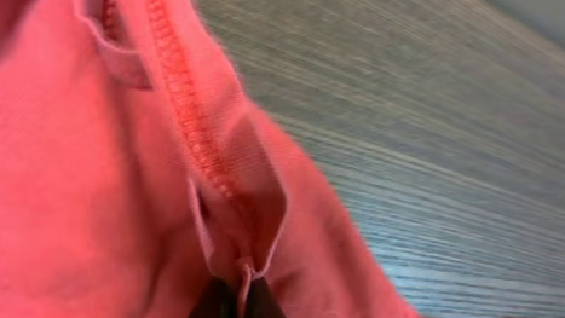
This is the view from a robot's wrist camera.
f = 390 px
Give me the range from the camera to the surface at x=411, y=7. 188 millimetres.
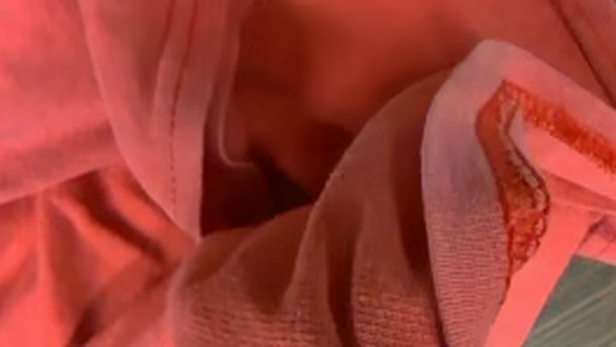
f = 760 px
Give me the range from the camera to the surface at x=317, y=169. 211 millimetres.
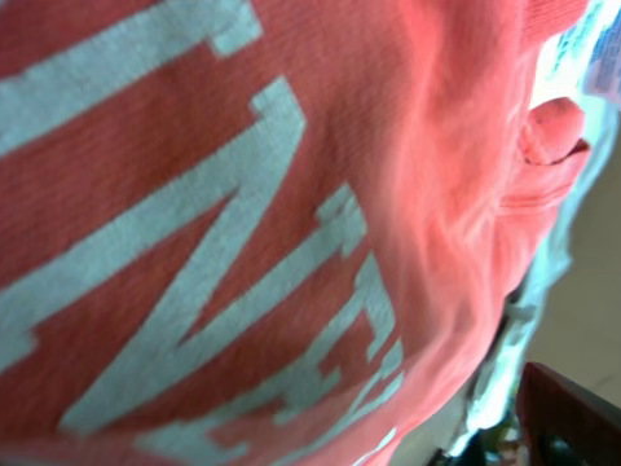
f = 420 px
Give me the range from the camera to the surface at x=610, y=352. 663 millimetres.
